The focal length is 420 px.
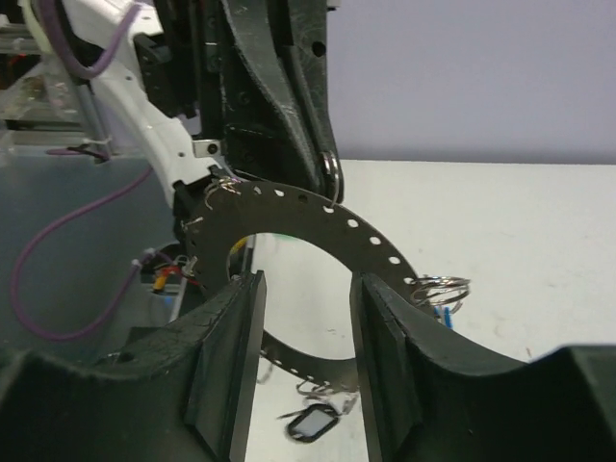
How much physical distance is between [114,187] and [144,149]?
0.252 meters

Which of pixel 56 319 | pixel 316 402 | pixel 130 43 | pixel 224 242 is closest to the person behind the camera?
pixel 224 242

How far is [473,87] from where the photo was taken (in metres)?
0.690

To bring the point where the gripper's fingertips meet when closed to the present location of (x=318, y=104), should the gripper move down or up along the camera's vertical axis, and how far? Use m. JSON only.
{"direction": "up", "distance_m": 0.075}

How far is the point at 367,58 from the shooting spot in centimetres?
66.1

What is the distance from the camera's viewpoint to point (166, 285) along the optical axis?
1.806ft

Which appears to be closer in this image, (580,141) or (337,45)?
(337,45)

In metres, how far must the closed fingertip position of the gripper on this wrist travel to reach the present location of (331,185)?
0.046

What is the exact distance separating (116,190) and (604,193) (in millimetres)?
837

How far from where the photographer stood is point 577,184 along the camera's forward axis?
2.401 feet

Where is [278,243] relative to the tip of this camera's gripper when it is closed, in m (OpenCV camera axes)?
(-0.043, 0.000, 0.471)

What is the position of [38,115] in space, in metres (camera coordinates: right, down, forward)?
(-0.551, -0.237, 0.855)

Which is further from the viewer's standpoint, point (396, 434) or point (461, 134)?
point (461, 134)

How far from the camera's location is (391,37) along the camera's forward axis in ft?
2.090

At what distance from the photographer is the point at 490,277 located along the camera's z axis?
22.70 inches

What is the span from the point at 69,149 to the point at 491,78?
731 mm

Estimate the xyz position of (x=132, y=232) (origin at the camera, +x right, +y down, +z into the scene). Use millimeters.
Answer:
(-263, 2, 628)

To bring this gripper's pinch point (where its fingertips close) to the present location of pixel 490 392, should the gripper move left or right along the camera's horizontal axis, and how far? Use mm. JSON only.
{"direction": "right", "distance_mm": 19}

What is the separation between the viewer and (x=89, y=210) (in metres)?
0.660

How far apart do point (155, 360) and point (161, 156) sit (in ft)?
1.435

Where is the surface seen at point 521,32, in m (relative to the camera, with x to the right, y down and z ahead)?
(0.326, -0.304, 0.626)

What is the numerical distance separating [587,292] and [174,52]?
585 mm

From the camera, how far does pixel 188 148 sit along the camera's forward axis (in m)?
0.481

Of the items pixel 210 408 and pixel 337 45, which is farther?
pixel 337 45

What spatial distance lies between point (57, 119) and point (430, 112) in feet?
2.387

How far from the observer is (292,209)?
0.547ft

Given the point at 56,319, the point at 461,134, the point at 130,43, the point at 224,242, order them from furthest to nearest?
the point at 461,134
the point at 56,319
the point at 130,43
the point at 224,242
